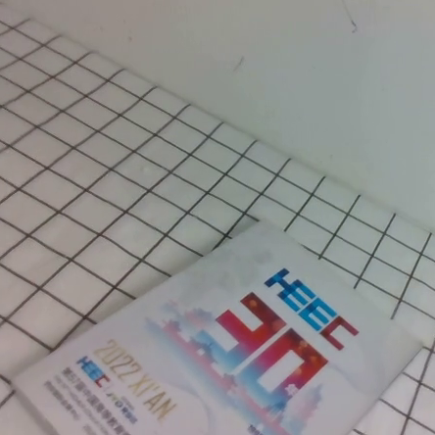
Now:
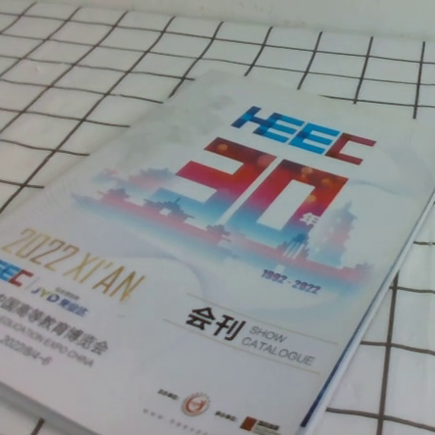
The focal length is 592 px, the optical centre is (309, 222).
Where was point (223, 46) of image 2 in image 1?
[282, 186]
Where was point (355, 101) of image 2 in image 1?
[359, 279]
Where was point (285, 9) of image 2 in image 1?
[338, 170]
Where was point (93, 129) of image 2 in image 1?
[171, 247]
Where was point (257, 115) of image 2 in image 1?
[284, 278]
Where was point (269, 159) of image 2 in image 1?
[281, 324]
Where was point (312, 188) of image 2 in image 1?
[301, 362]
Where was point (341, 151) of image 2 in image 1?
[331, 333]
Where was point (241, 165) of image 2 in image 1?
[261, 324]
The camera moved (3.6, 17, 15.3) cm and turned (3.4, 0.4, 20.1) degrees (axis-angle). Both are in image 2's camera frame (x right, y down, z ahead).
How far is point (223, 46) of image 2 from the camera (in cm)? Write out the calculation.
In image 1: (282, 186)
Lens distortion: small
With the camera's turn undone = (282, 186) rotated by (-3.4, -0.4, -20.1) degrees = (273, 233)
Parallax in y = 233 − 46 = 187 px
Pixels from centre = 233 − 222 = 11 px
Depth = (focal length × move down − pixels from centre × move ahead) / parallax = (592 × 17 − 11 × 15.3) / 187 = (10064 − 168.3) / 187 = 9895.7 / 187 = 52.9 cm
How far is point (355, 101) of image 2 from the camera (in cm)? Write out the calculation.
In image 1: (359, 279)
Lens distortion: small
With the camera's turn undone = (359, 279) rotated by (-3.4, -0.4, -20.1) degrees = (378, 294)
Parallax in y = 294 − 101 = 193 px
Pixels from centre = 294 − 222 = 72 px
Depth = (focal length × move down − pixels from centre × move ahead) / parallax = (592 × 17 − 72 × 15.3) / 193 = (10064 − 1101.6) / 193 = 8962.4 / 193 = 46.4 cm
